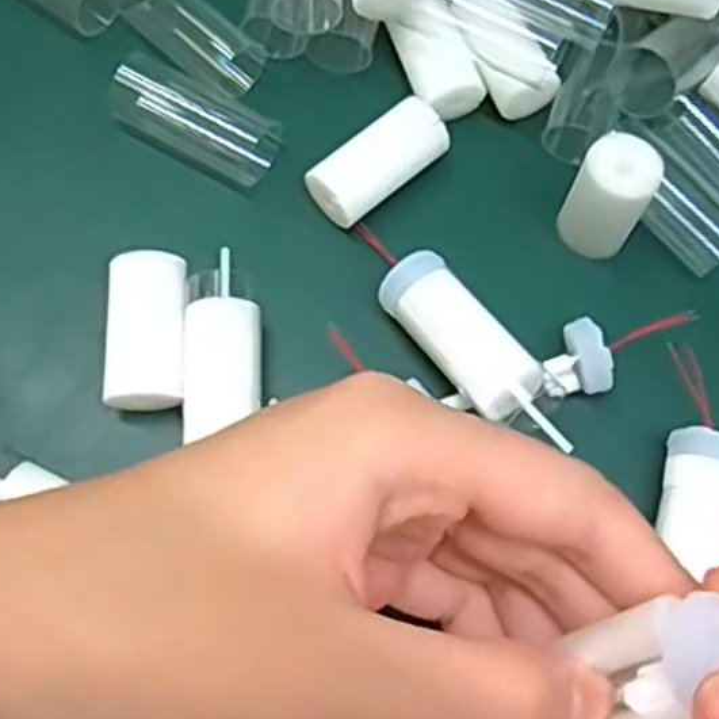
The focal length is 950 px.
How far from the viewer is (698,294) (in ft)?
0.912

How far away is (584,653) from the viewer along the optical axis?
0.166 m

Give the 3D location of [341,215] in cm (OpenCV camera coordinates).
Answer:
(-0.5, -4.2, 27.4)

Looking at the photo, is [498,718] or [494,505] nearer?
[498,718]

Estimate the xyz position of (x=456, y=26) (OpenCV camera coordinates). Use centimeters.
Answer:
(3.0, -10.3, 28.9)

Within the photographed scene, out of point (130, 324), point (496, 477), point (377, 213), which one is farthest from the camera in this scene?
point (377, 213)

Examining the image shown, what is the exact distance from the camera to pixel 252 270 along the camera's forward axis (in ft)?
0.949

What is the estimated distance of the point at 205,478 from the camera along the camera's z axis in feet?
0.536

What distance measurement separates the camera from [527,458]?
16.8 cm

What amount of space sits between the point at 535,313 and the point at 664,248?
0.043 metres

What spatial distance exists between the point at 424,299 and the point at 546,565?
9.5cm

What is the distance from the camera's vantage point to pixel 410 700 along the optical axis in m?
0.147

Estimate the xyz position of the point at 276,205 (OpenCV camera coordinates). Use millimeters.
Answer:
(-25, -47, 288)

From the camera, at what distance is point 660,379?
261 mm

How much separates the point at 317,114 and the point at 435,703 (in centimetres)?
20.0

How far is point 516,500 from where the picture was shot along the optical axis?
16.7 cm

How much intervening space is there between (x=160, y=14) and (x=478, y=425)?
212 mm

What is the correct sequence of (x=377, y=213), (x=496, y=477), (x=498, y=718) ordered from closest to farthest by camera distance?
(x=498, y=718) → (x=496, y=477) → (x=377, y=213)

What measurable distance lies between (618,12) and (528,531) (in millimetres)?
187

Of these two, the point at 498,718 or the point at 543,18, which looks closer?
the point at 498,718

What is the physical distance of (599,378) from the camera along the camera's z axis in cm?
26.0

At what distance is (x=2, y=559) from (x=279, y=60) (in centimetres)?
19.0

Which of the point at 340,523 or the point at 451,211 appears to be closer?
the point at 340,523
